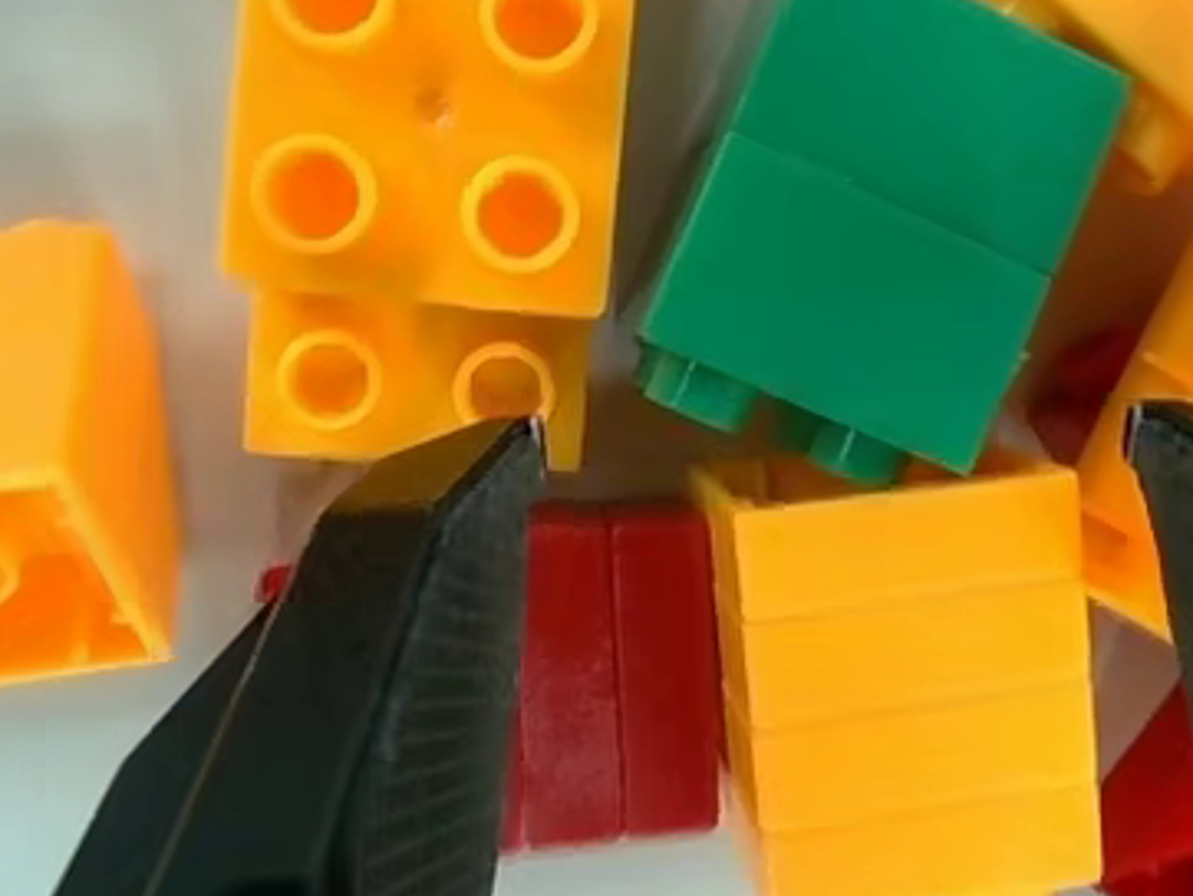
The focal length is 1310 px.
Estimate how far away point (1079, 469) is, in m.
0.125
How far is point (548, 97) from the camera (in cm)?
10.8
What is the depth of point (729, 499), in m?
0.115
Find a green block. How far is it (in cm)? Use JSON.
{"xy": [818, 298], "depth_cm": 11.1}
